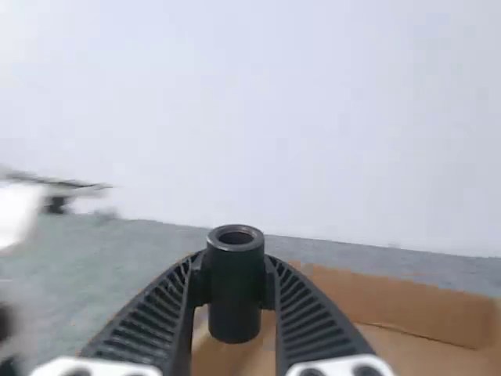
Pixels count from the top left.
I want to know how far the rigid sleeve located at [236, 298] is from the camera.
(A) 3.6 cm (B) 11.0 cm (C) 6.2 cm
(B)
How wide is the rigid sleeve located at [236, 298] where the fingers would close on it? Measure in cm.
1.8 cm
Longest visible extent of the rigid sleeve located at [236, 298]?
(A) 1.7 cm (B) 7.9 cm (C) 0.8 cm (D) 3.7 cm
(D)
